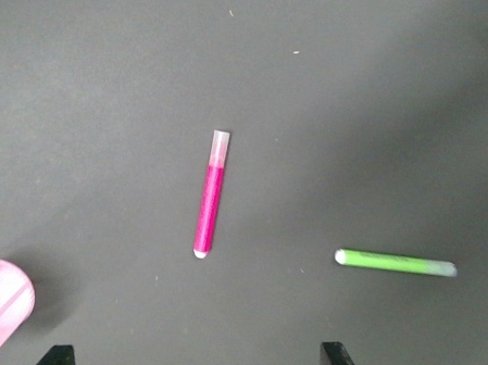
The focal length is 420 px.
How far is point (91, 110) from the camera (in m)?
0.418
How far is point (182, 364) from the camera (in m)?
0.486
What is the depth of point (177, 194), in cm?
44.1
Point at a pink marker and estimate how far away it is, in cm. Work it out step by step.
Location: (219, 150)
Endpoints: (200, 258), (222, 132)
Size in the image = √((222 − 200)² + (258 − 132)²) = 128 px
True size ≈ 13.5 cm
Depth = focal length × true size / size in the image = 420 × 13.5 / 128 = 44.3 cm
